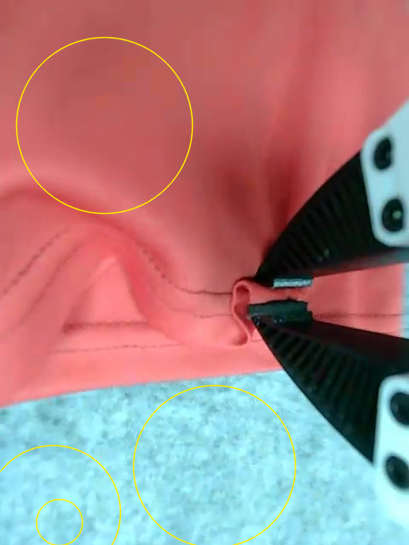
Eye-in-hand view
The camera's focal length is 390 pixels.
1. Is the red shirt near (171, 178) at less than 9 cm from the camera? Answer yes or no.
No
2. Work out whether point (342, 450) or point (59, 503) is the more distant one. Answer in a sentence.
Comparing how far point (342, 450) and point (59, 503) are from the camera, the farther is point (342, 450).
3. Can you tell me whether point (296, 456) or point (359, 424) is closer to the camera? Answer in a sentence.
In the depth comparison of point (296, 456) and point (359, 424), the closer one is point (359, 424).
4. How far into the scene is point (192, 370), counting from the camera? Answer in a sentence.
Point (192, 370) appears at a camera distance of 12 cm.
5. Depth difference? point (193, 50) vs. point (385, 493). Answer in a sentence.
Point (193, 50) is more remote from the camera than point (385, 493) by 4 cm.
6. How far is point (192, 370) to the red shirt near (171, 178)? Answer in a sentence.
A straight line from point (192, 370) to the red shirt near (171, 178) would be 6 cm long.
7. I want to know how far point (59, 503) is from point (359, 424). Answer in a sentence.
The distance of point (59, 503) from point (359, 424) is about 8 cm.
